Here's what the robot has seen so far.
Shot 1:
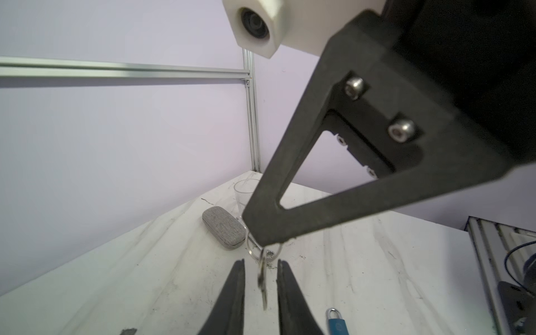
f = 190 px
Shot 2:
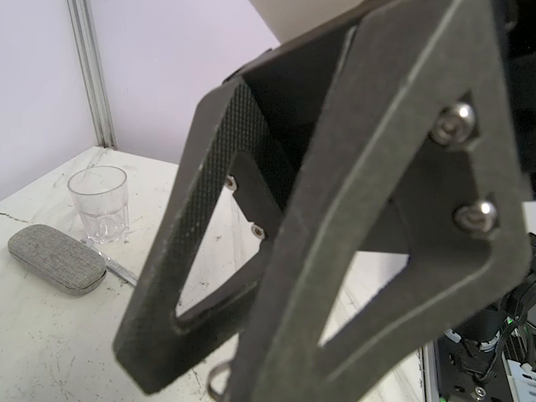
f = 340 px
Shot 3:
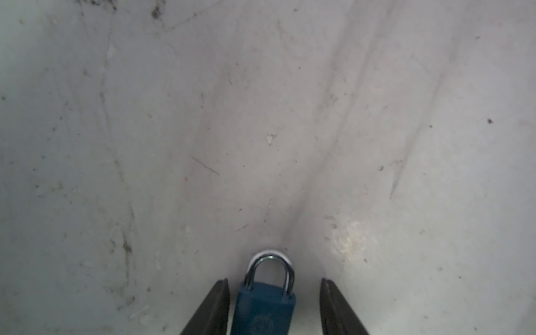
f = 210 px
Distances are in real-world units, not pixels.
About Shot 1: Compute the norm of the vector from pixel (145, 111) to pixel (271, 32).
The estimated distance from pixel (271, 32) to pixel (145, 111) is 54.0 centimeters.
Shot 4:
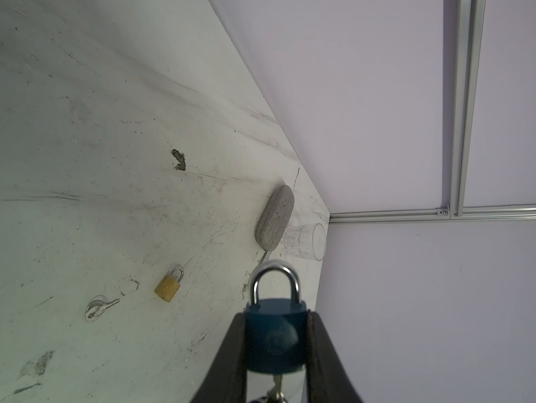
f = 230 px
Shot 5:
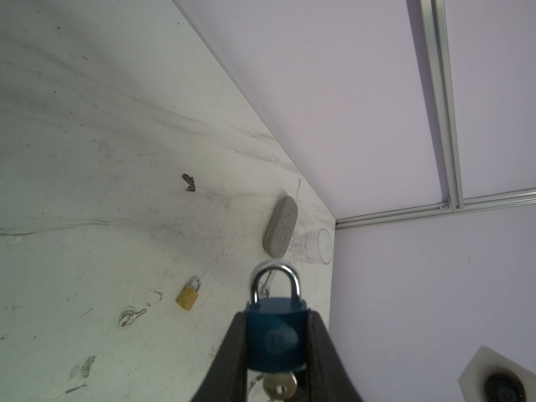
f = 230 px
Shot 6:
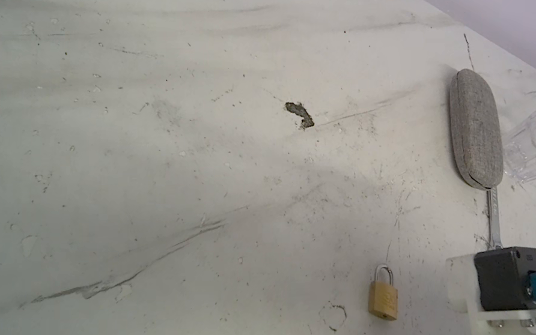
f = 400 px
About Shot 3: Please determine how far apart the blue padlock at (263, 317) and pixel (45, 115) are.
The estimated distance from pixel (45, 115) to the blue padlock at (263, 317) is 12.5 centimeters.
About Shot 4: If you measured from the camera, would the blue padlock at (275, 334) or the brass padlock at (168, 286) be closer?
Comparing the blue padlock at (275, 334) and the brass padlock at (168, 286), the smaller distance from the camera belongs to the blue padlock.
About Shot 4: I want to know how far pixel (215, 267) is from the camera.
In camera coordinates, pixel (215, 267) has a depth of 38.8 centimeters.
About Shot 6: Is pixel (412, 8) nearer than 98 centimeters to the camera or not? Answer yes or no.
Yes.
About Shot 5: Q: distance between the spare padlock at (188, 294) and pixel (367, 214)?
The estimated distance from pixel (367, 214) to the spare padlock at (188, 294) is 70.4 centimeters.
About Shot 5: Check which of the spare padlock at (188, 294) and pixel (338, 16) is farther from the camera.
Between the spare padlock at (188, 294) and pixel (338, 16), the one lying at greater depth is pixel (338, 16).
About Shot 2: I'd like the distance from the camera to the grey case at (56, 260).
The camera is separated from the grey case at (56, 260) by 43.8 centimeters.
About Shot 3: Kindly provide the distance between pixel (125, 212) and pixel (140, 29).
The distance from pixel (125, 212) to pixel (140, 29) is 7.4 centimeters.
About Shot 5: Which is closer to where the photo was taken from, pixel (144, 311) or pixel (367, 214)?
Depth-wise, of pixel (144, 311) and pixel (367, 214), the nearer is pixel (144, 311).
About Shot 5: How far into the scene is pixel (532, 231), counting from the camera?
The depth of pixel (532, 231) is 56.1 centimeters.
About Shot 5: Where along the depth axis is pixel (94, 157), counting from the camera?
The camera is separated from pixel (94, 157) by 29.1 centimeters.
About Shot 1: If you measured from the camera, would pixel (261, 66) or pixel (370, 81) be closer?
Between pixel (261, 66) and pixel (370, 81), the lens is nearest to pixel (370, 81).
